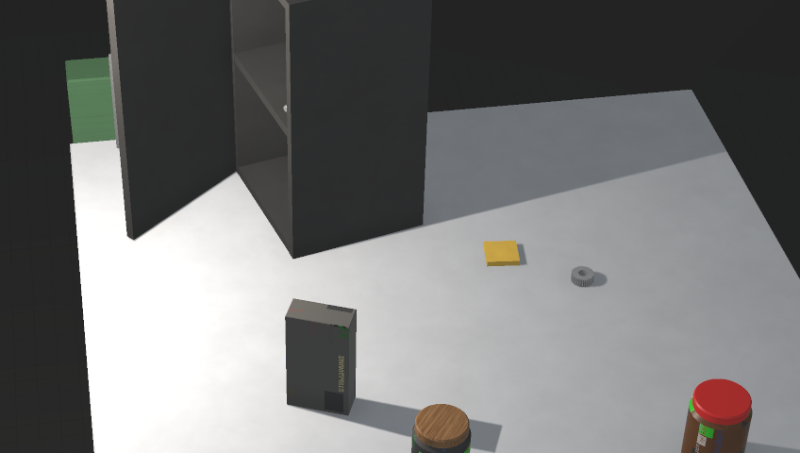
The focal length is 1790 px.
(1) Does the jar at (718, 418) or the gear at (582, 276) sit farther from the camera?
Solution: gear
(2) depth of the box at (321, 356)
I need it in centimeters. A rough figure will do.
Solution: 238
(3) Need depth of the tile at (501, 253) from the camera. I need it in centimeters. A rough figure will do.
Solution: 271
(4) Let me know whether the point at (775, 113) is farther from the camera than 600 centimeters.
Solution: Nope.
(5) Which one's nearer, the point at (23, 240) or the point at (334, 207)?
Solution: point at (334, 207)
